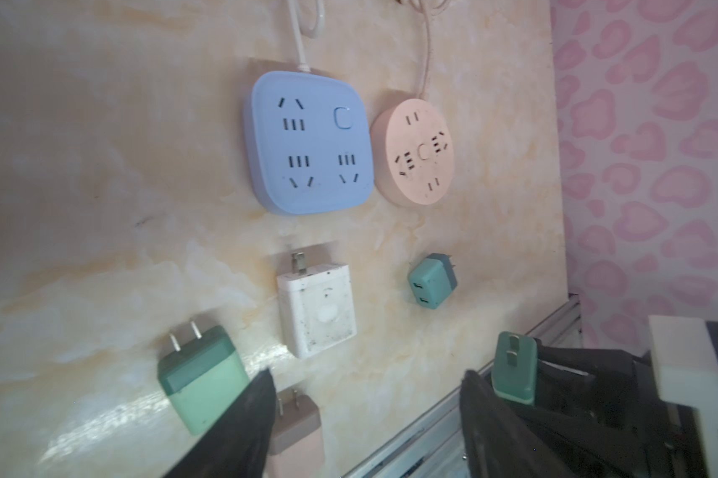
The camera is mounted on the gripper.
Q: Would the light green charger at (203,379) need a longer hook than the teal charger at (433,281) to pull it in to the camera?
A: no
Q: Which side of the light green charger at (203,379), left or right as the camera sees it, would you poke so that it slides closer to the teal charger at (433,281)?
A: left
Q: After rotating the frame by 180°, which direction from the teal charger at (433,281), left or right, would you look to find the white charger at (315,295)?
A: right
Q: A tight bounding box around the light green charger at (203,379) must grow to also include the white charger at (315,295). Which side edge has to be pushed outward, the left or right one?
A: right
